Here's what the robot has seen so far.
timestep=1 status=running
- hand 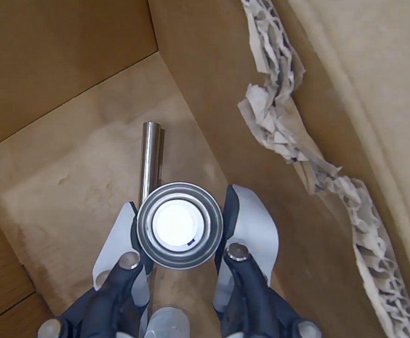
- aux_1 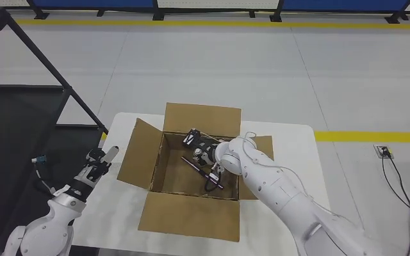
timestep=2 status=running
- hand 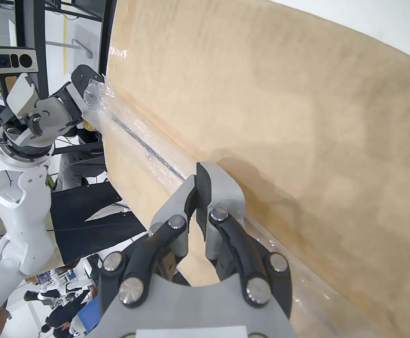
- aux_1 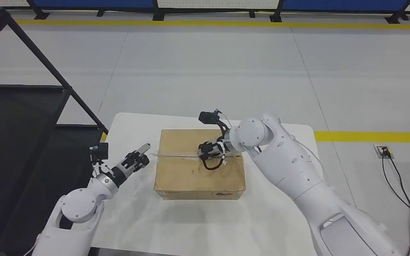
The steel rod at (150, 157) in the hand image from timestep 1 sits 0.200 metres from the camera.
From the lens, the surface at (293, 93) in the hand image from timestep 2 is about 0.084 metres away.
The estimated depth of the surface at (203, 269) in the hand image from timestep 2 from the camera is 0.165 metres.
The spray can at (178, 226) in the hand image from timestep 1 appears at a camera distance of 0.094 metres.
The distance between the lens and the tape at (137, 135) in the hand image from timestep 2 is 0.168 metres.
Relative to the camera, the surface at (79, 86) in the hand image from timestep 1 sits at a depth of 0.196 metres.
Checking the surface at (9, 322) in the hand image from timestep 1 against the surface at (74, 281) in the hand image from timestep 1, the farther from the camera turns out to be the surface at (74, 281) in the hand image from timestep 1.
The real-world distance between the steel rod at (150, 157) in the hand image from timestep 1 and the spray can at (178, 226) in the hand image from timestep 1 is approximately 0.117 metres.
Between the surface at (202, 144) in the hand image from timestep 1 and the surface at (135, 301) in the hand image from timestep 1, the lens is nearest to the surface at (135, 301) in the hand image from timestep 1.
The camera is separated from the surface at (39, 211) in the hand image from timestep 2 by 0.349 metres.
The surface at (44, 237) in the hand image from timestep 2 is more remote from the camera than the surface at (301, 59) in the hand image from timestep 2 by 0.333 metres.
